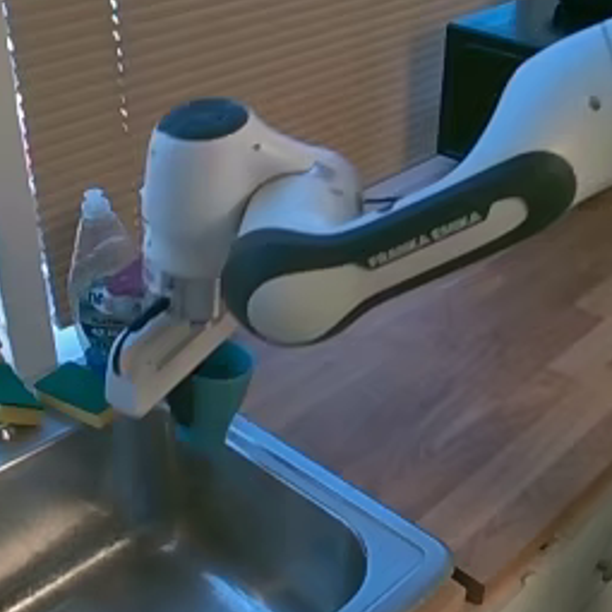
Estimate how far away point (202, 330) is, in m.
0.876
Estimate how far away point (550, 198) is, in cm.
65.7
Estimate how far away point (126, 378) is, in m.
0.815
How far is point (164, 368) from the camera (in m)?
0.843
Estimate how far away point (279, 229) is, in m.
0.704
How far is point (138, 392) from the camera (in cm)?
82.0
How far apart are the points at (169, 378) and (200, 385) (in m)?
0.089
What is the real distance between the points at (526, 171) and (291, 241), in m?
0.168
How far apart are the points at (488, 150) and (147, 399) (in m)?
0.365
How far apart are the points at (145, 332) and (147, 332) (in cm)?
0.2
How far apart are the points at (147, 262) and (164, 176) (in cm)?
9.8
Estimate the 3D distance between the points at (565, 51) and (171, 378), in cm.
42.6
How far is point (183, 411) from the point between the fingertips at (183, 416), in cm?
2.8
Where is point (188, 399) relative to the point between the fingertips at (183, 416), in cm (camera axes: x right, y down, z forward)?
0.8, -2.1, -3.7
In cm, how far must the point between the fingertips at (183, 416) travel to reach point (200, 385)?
4.7
